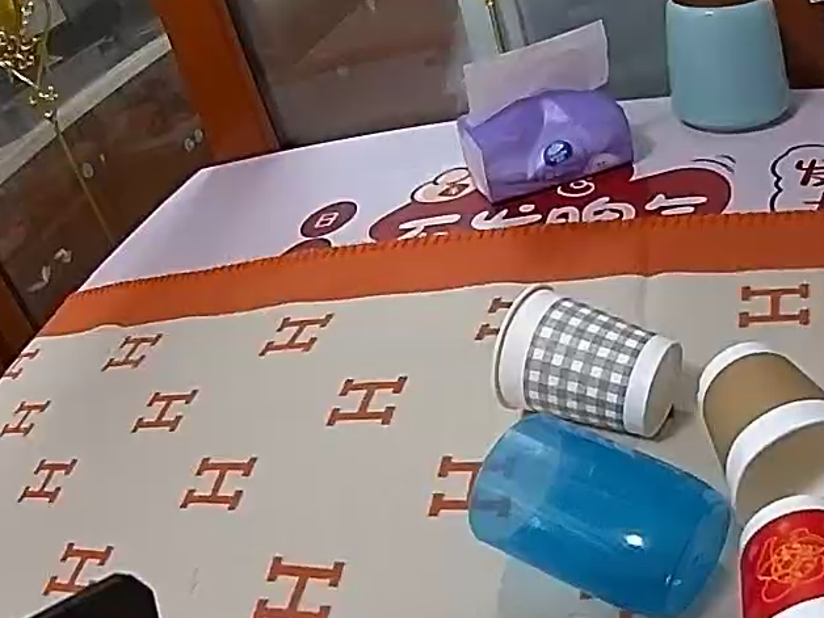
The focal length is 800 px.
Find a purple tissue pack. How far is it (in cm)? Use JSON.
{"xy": [543, 139], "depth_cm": 65.0}
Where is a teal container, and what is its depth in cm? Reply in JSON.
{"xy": [726, 68], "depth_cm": 64.9}
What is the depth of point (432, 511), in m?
0.43
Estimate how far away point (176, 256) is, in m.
0.76
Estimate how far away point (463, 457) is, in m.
0.46
